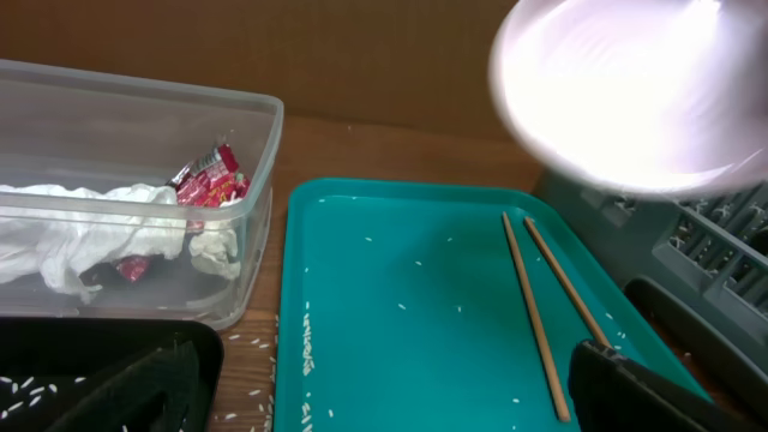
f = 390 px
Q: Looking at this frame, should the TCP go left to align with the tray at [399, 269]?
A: Nope
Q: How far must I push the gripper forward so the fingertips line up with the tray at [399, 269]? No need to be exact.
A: 0.22 meters
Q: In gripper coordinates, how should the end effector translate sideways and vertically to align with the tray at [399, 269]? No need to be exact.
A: Right by 0.01 meters and down by 0.12 meters
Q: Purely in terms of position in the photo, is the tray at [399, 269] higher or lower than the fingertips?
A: Higher
